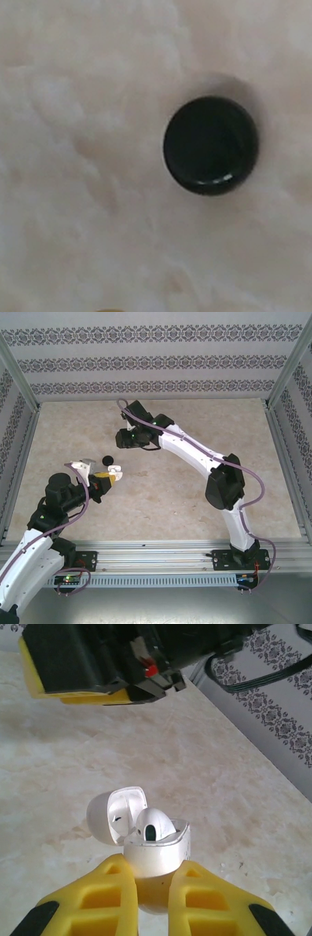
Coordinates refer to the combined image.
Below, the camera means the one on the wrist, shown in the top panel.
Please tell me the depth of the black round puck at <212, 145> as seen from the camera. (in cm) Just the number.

26

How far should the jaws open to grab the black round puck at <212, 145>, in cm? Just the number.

5

